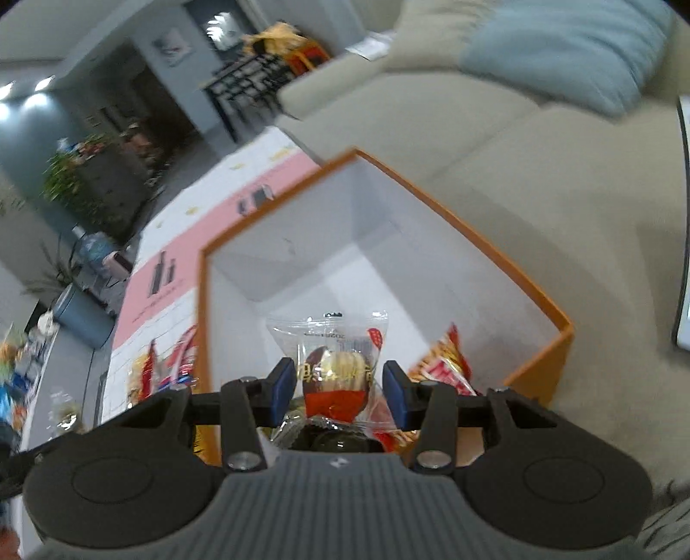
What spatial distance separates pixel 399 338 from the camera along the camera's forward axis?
285mm

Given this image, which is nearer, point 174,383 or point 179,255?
point 174,383

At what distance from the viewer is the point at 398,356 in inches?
10.79

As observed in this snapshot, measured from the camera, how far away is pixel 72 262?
1910 mm

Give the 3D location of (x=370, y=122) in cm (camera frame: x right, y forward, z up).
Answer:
(6.6, 63.3, 37.0)

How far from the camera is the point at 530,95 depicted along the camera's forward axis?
429 millimetres

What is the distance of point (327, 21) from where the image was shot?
1.834m

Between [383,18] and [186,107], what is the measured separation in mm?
3422

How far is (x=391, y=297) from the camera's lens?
31.7 centimetres

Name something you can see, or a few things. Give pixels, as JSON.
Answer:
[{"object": "orange-red snack bag", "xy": [443, 366]}, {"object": "small clear-wrapped pastry", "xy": [336, 370]}]

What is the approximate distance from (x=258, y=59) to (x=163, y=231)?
270.6cm

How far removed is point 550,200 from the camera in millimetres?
288

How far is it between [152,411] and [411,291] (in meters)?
0.267

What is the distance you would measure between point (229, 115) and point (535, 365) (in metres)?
4.174

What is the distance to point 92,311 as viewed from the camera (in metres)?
1.511

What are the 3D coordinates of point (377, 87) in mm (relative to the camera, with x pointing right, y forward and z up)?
(106, 782, 582)

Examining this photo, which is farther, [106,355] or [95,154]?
[95,154]

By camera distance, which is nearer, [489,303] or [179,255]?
[489,303]
